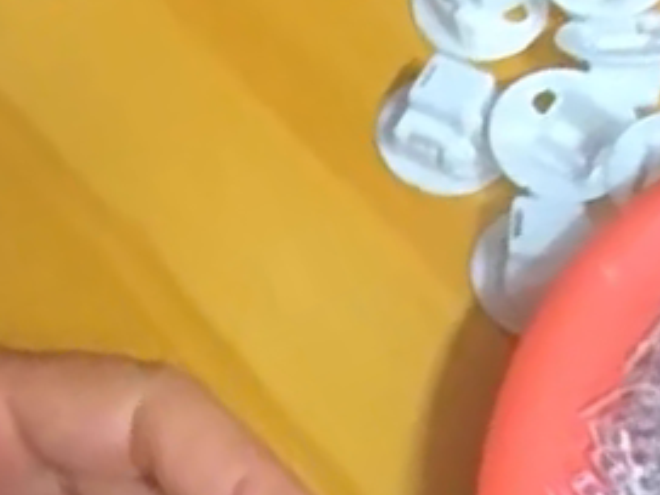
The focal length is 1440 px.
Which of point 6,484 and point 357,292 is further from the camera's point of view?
point 357,292

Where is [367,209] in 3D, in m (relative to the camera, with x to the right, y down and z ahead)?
(0.009, -0.009, 0.335)

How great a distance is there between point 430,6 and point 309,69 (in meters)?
0.034

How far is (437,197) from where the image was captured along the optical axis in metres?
0.335

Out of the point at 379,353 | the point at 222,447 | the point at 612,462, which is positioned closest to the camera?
the point at 222,447

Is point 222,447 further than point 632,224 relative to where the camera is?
No

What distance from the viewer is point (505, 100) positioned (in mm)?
331

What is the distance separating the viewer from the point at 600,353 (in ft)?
0.963

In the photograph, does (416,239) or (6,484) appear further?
(416,239)

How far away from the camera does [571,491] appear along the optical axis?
0.927 ft

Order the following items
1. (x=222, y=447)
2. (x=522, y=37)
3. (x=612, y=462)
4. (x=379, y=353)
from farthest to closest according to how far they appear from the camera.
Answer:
1. (x=522, y=37)
2. (x=379, y=353)
3. (x=612, y=462)
4. (x=222, y=447)

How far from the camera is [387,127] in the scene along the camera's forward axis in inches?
13.40

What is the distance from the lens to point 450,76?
334mm

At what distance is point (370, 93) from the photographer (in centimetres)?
35.0

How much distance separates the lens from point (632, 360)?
0.970ft

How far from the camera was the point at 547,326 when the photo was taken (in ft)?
0.955

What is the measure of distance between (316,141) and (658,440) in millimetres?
109

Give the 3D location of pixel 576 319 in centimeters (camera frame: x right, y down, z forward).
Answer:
(5.0, 1.4, 29.3)

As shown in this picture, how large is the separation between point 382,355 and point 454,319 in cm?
1.8

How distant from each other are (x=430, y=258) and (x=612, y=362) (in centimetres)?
5.3

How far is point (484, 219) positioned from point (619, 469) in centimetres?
7.1

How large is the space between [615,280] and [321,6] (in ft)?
0.368

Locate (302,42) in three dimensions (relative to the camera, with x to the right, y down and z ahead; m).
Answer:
(-0.007, -0.051, 0.358)
